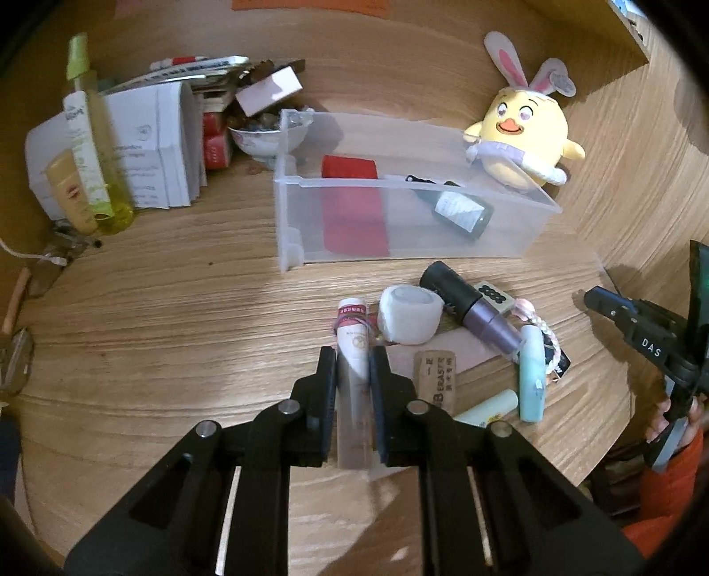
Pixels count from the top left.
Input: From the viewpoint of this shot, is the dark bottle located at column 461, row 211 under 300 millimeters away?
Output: yes
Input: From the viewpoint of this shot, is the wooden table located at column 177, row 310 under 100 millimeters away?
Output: no
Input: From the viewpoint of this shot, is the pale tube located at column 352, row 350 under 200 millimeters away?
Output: yes
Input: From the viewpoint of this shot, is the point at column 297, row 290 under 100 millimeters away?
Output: no
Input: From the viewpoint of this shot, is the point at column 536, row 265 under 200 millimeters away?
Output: no
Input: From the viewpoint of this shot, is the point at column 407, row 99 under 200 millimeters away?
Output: no
